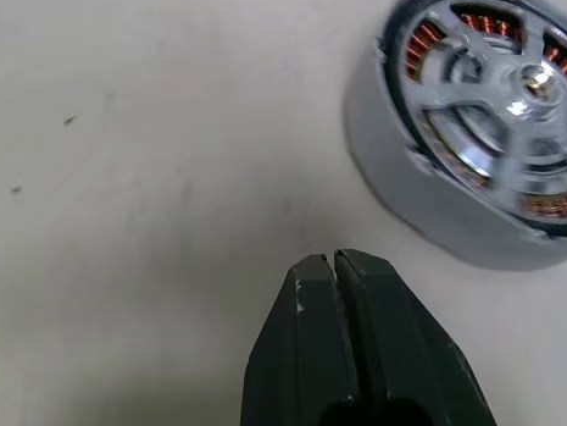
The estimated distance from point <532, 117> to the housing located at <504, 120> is 0.010 metres.
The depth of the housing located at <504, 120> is 0.139 metres.
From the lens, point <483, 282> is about 0.139 metres away.
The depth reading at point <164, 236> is 0.120 metres.
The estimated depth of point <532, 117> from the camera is 0.141 metres.
